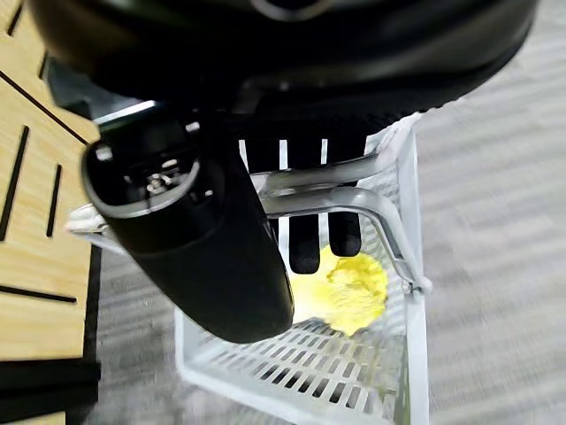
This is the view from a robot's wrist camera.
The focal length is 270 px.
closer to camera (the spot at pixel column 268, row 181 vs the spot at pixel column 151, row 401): The spot at pixel column 268, row 181.
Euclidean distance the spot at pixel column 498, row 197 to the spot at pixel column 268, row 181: 0.778 metres.
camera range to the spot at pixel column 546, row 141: 0.695 metres.
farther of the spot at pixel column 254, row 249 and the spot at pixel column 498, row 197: The spot at pixel column 498, row 197.
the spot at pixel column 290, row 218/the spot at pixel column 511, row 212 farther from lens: The spot at pixel column 511, row 212.
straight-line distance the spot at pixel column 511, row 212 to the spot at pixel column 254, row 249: 0.791 metres.
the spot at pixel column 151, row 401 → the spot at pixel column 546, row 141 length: 1.162 metres.
